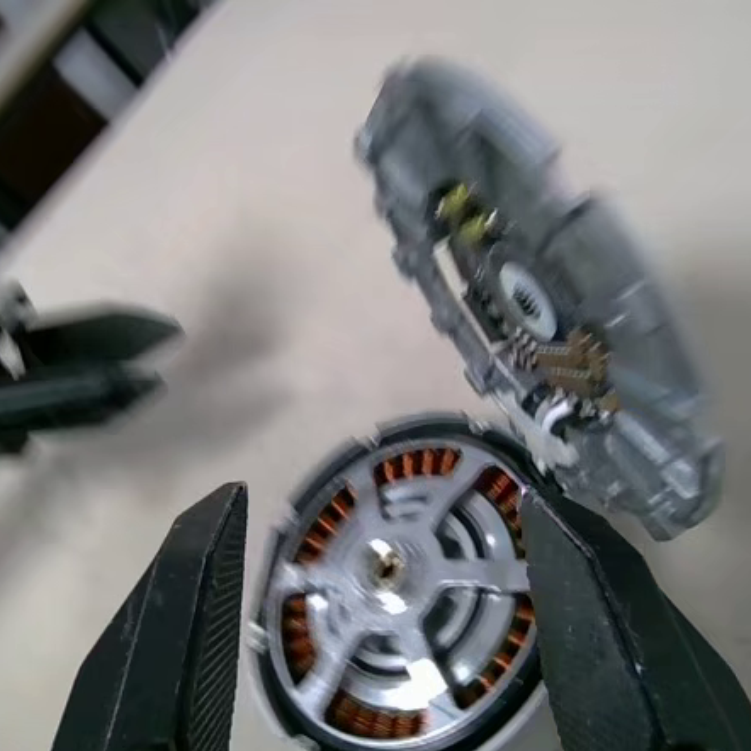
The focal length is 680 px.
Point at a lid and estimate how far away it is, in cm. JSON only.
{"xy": [530, 276], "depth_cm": 11.1}
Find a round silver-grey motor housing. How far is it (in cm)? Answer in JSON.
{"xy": [395, 629], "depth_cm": 14.4}
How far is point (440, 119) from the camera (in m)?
0.104
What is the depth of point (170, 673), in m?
0.065
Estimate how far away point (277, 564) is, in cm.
17.1
